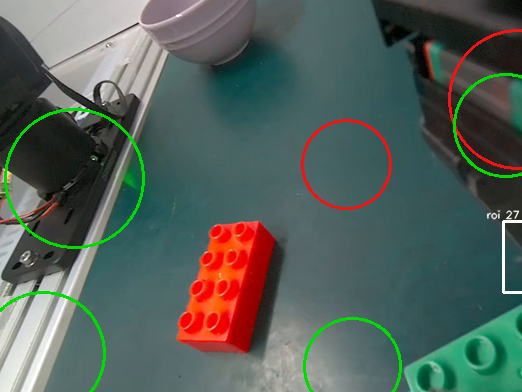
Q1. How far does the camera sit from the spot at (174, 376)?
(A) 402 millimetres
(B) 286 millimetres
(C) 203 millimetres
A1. (C)

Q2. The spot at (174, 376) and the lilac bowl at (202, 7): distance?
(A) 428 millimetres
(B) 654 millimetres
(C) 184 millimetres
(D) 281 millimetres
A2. (D)

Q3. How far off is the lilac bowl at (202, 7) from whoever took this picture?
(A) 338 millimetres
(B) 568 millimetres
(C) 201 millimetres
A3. (A)

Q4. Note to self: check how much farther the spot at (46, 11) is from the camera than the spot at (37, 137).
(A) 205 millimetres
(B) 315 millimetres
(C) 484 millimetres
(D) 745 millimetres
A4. (B)

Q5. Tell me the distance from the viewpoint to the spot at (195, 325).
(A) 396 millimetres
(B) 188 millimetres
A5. (B)

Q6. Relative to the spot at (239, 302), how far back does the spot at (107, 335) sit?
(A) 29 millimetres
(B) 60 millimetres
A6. (B)

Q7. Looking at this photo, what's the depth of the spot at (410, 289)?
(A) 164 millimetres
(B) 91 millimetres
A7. (A)

